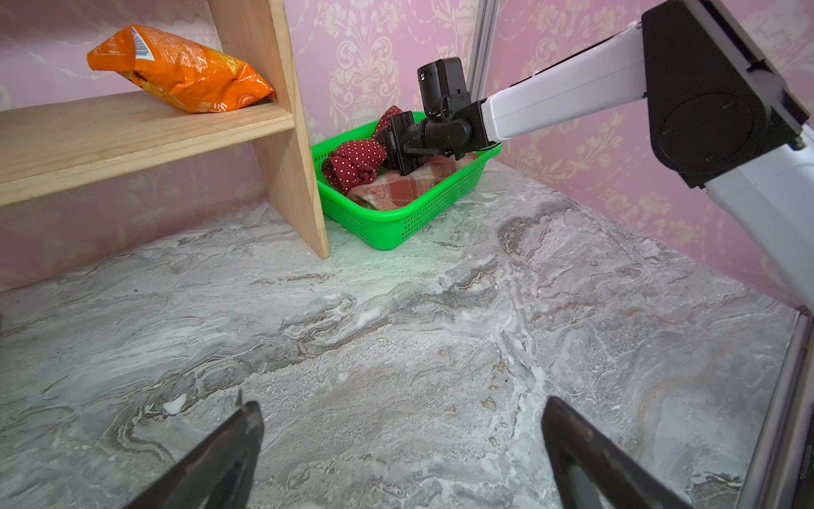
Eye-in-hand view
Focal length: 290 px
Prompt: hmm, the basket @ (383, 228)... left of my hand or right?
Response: left

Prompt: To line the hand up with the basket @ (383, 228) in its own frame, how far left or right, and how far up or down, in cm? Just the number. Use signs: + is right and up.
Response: -3, -8

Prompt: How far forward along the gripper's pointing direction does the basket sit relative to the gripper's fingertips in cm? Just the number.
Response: 34

